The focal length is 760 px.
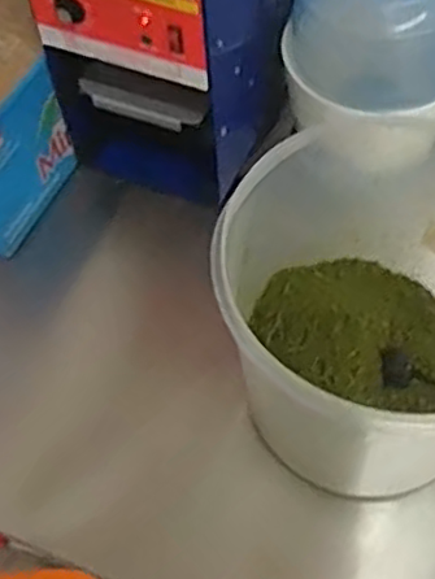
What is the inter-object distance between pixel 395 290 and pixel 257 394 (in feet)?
0.69

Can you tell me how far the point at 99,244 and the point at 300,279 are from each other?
1.479 ft

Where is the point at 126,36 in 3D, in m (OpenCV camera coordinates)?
(-0.090, -0.253, 0.779)

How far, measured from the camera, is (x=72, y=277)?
1208 millimetres

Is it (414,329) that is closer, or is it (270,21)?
(414,329)

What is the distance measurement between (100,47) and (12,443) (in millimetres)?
801

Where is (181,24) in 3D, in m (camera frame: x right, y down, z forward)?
(-0.034, -0.255, 0.744)

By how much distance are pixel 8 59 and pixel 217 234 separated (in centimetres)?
39.3

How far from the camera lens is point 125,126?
3.242ft

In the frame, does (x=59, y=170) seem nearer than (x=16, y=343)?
Yes

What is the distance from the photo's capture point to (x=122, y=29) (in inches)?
30.65

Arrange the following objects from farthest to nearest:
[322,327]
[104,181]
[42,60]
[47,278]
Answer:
1. [47,278]
2. [104,181]
3. [42,60]
4. [322,327]

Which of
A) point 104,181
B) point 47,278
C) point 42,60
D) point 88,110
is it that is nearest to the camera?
point 42,60

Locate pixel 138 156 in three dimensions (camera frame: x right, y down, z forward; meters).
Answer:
(-0.105, -0.177, 1.032)

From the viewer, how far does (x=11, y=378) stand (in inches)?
52.27

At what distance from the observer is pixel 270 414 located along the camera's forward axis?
0.76 metres

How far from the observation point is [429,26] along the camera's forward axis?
786 millimetres

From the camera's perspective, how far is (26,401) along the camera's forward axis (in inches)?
52.80

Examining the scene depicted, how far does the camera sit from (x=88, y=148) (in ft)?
3.35

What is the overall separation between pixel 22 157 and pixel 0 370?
1.783 ft

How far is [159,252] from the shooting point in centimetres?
114.6

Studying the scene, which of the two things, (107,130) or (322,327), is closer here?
(322,327)

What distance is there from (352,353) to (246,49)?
434 mm
